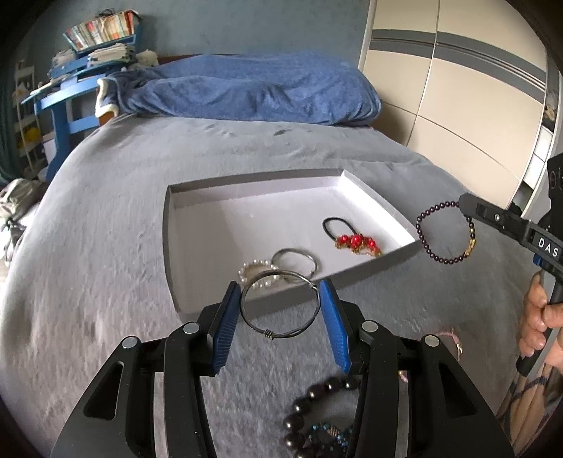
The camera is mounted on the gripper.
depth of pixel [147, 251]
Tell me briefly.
The distance from the camera to pixel [147, 251] is 21.1 cm.
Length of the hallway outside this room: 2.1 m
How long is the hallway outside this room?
2.1 m
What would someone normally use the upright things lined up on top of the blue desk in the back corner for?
Reading
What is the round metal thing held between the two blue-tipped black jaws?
It is a silver-coloured bangle or bracelet.
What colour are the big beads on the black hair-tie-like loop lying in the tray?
Red
